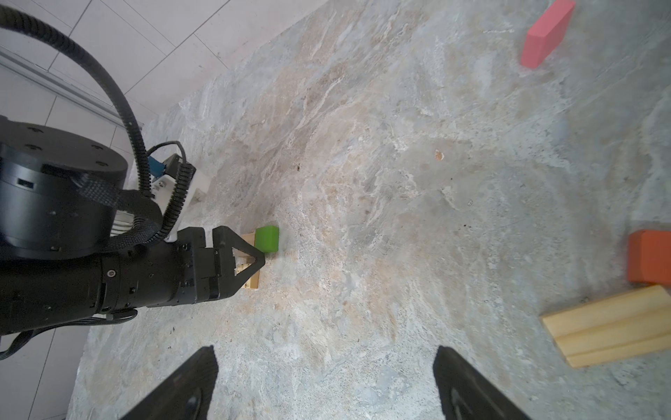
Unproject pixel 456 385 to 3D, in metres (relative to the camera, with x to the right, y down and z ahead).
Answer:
(0.043, 0.047, 0.075)

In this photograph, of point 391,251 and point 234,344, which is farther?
point 234,344

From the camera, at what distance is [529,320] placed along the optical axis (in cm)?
17.3

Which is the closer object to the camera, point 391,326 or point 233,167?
point 391,326

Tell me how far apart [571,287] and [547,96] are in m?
0.147

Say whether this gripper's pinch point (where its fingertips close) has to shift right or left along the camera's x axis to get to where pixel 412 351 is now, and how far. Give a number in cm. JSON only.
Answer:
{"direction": "right", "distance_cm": 8.0}

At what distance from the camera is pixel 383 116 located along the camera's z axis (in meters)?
0.279

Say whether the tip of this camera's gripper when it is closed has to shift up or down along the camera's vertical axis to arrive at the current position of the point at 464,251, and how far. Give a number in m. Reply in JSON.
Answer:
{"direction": "up", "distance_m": 0.030}

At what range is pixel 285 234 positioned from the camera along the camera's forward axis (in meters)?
0.314

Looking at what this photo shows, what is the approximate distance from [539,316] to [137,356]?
57.8 centimetres

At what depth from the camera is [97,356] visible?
20.07 inches

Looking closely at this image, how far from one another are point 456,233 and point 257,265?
8.56 inches

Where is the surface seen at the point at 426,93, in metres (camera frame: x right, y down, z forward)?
(0.113, -0.136, 0.257)

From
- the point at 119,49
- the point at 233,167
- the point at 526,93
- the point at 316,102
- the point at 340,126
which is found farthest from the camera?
the point at 119,49

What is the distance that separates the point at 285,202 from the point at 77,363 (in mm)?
697

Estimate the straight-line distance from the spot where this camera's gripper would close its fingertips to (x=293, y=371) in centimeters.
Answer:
19.7

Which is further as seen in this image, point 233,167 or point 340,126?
point 233,167

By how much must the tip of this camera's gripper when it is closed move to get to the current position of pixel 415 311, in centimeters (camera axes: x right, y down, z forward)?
(8.5, 2.1, 11.8)

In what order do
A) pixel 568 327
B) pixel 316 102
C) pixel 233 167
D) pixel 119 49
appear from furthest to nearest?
pixel 119 49 > pixel 233 167 > pixel 316 102 > pixel 568 327

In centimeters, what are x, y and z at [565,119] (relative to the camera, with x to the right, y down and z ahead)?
(19.5, -8.0, 18.9)

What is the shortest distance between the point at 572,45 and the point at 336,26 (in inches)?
11.30

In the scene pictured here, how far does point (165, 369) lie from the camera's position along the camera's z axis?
37.7 centimetres

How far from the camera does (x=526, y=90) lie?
0.208 meters

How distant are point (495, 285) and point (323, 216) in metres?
0.179

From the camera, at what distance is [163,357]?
38.7 centimetres

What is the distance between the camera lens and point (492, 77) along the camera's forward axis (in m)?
0.225

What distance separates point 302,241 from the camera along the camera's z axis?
0.974 ft
